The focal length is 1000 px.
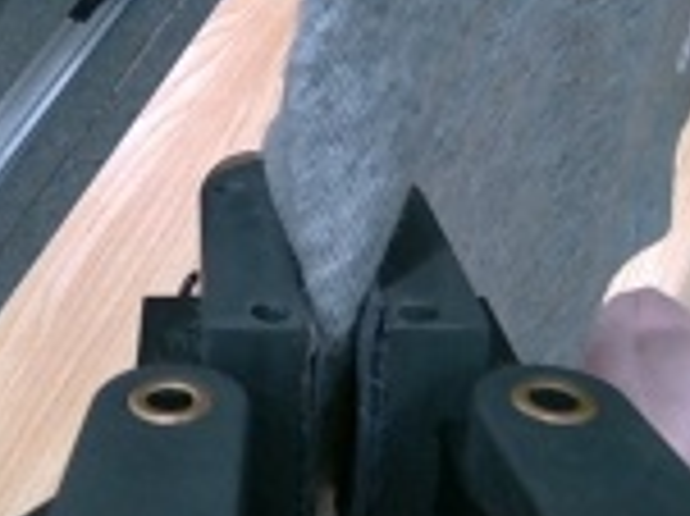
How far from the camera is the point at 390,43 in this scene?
8.3 cm

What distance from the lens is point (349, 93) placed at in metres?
0.085

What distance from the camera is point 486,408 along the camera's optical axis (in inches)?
2.96

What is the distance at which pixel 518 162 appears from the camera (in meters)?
0.167

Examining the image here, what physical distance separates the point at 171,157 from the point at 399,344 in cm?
46.9

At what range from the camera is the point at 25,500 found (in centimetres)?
44.7

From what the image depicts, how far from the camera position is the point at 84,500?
0.062 metres

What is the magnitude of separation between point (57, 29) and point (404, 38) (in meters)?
1.449

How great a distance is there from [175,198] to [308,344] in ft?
1.469

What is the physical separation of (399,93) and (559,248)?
11.6cm

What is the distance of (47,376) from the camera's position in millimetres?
478

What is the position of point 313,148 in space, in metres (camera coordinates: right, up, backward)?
(-0.003, 0.010, -0.087)

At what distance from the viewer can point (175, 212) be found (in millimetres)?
517

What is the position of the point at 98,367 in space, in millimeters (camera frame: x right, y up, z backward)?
(-121, -53, -478)

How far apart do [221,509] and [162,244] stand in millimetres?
455

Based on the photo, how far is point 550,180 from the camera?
7.11 inches

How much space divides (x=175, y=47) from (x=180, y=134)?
0.890m

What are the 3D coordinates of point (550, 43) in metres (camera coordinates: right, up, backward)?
(0.032, 0.034, -0.160)
